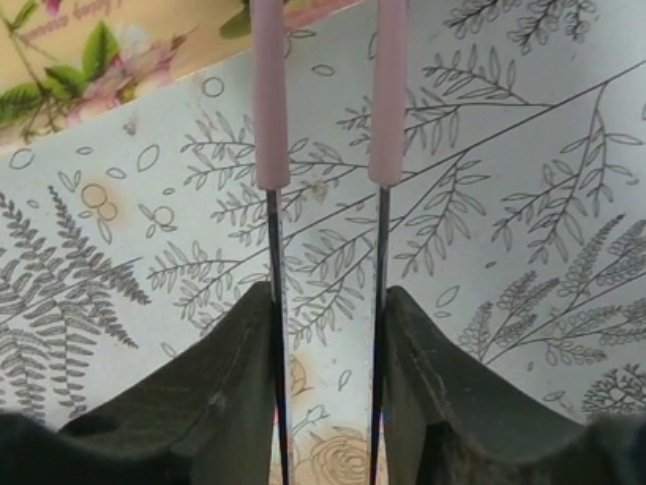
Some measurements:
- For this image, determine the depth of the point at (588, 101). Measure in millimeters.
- 170 mm.
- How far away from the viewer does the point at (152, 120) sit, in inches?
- 8.0 in.
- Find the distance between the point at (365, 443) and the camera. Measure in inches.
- 9.0 in.
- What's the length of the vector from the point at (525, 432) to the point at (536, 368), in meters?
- 0.138 m.
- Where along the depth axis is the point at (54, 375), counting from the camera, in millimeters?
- 251 mm.
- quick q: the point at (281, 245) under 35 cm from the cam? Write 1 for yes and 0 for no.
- 1
